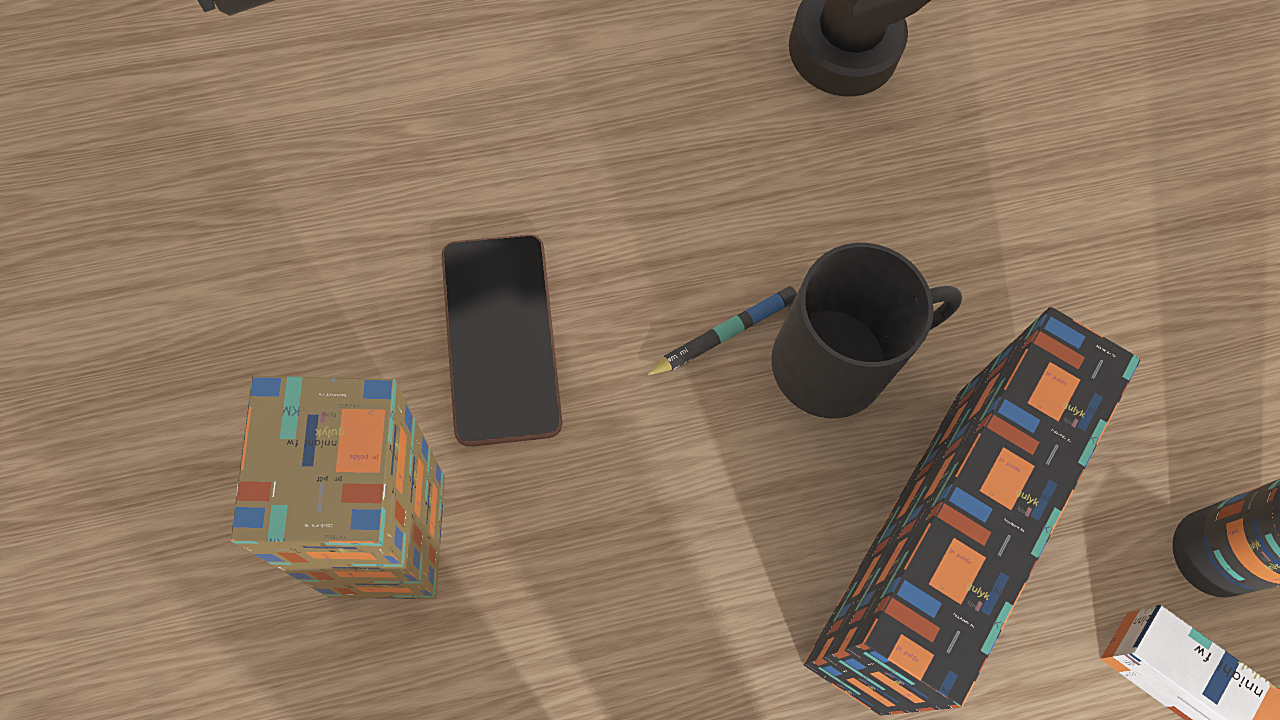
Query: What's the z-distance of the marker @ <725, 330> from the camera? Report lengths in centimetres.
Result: 77.1 cm
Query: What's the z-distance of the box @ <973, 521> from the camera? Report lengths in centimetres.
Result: 58.0 cm
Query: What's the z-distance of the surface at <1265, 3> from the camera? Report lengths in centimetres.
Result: 90.2 cm
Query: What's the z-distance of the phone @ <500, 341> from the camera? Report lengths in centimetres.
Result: 76.5 cm
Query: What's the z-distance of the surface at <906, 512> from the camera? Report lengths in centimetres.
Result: 67.6 cm
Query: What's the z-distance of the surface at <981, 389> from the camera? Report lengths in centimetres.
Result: 68.4 cm
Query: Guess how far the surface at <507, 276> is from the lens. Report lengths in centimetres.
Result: 78.1 cm
